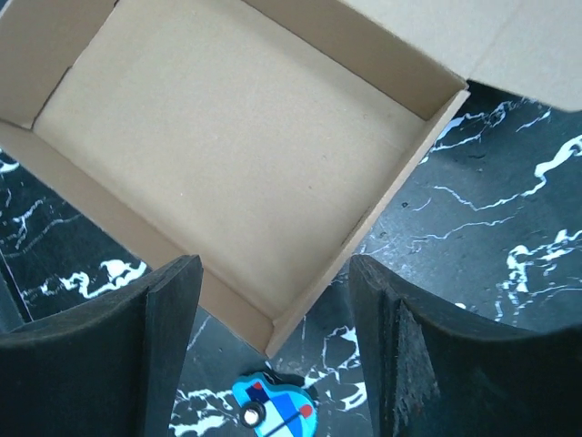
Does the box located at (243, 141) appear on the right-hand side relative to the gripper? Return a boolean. false
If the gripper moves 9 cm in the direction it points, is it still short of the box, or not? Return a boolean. true
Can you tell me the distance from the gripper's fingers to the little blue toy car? 13.6 cm
